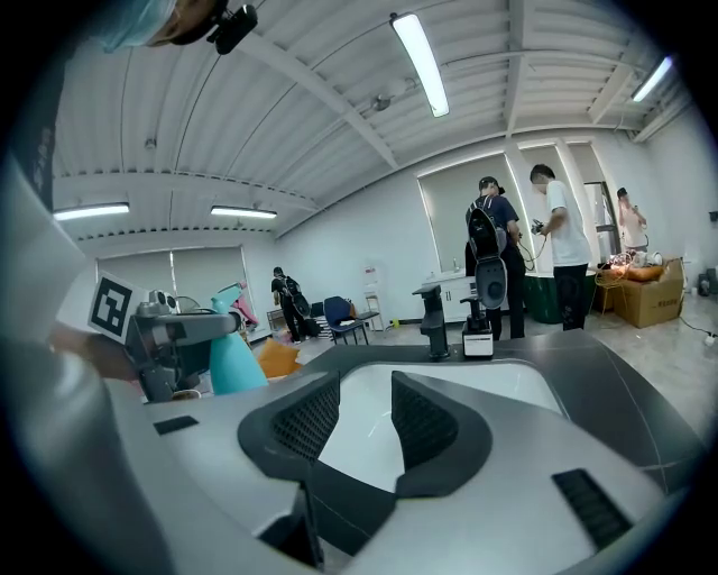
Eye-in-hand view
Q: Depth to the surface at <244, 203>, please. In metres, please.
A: 2.704 metres
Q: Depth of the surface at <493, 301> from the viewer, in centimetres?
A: 128.9 centimetres
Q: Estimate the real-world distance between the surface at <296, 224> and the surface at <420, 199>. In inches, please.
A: 115.7 inches
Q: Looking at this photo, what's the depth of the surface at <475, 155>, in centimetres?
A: 205.5 centimetres
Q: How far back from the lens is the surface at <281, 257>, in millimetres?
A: 4577 millimetres
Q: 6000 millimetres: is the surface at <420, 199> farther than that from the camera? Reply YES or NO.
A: NO
